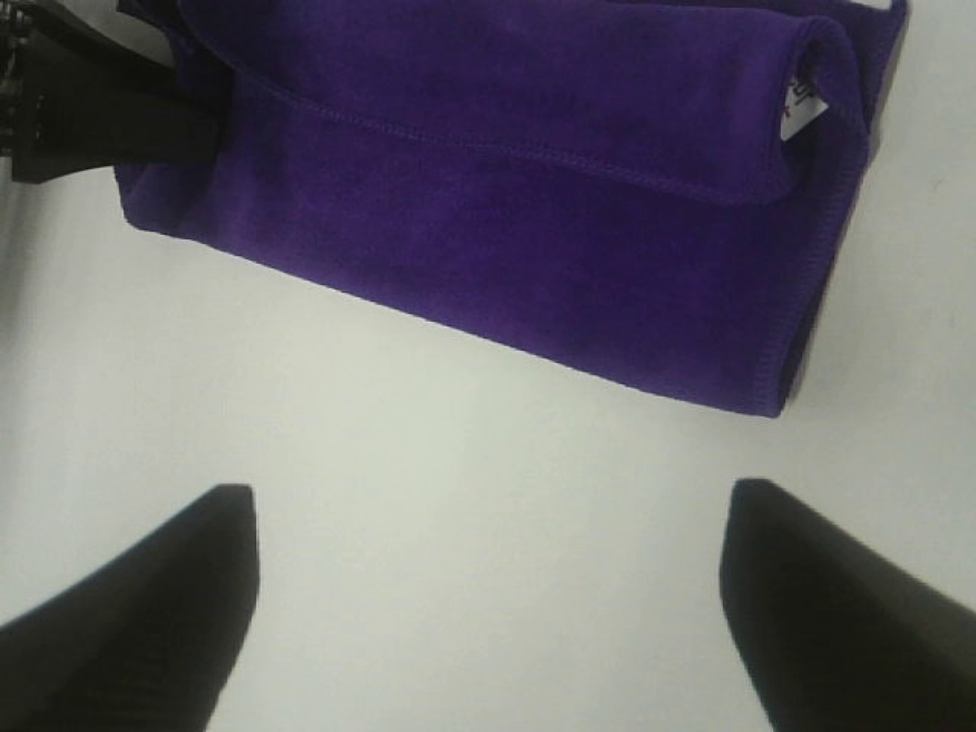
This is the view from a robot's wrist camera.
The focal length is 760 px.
Query: Tell me how the hand must move, in its own frame, to be at the towel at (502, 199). (Unit: mm) Leave out the unit. Use signs: + is left and up and forward.
Result: (-9, +20, +184)
